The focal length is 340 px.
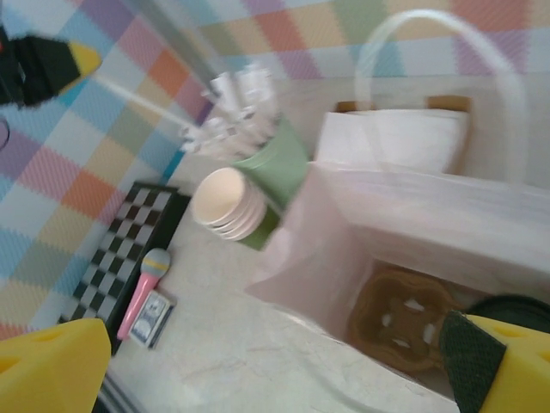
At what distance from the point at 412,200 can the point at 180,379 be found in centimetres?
48.2

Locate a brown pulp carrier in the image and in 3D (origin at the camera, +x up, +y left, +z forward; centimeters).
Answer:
(402, 317), at (-13.7, -16.6, 42.2)

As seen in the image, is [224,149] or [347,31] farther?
[347,31]

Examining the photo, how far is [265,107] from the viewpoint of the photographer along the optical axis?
0.43 m

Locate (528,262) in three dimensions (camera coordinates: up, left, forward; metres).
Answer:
(-0.043, -0.200, 0.259)

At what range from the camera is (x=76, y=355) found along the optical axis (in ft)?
0.26

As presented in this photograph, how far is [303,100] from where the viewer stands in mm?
709

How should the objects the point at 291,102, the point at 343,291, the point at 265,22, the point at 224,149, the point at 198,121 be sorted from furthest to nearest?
1. the point at 198,121
2. the point at 291,102
3. the point at 265,22
4. the point at 224,149
5. the point at 343,291

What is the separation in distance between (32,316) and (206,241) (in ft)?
1.37

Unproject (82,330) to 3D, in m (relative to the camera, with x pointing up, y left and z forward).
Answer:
(-0.030, 0.046, 0.082)

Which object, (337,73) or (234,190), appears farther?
(337,73)

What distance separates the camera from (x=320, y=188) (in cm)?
27.6

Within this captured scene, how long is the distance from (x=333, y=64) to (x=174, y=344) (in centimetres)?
60.0

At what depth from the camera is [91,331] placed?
0.280ft

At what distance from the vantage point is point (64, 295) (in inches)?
29.76

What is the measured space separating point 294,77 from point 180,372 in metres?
0.63

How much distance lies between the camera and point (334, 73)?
2.235 feet

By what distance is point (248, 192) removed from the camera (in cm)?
45.5
